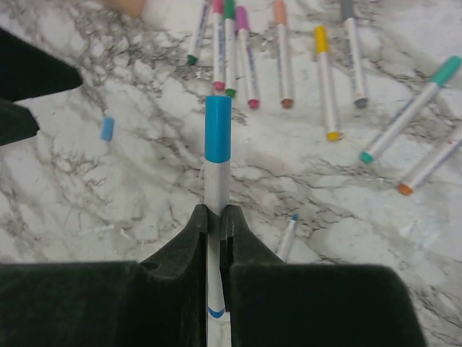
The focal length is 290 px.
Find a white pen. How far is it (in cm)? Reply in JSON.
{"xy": [253, 90], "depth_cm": 31.6}
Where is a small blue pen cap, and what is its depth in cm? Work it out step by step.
Position in the image: (219, 106)
Edges: (218, 96), (218, 163)
Span in the image = 163 - 96 = 67 px
Physical span ~ 3.0 cm
Depth = focal length * physical span / span in the image = 290 * 3.0 / 67 = 13.0 cm
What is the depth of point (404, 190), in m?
0.262
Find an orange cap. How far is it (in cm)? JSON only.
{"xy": [278, 14], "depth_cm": 31.3}
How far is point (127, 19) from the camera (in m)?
0.393
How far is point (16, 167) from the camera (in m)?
0.441
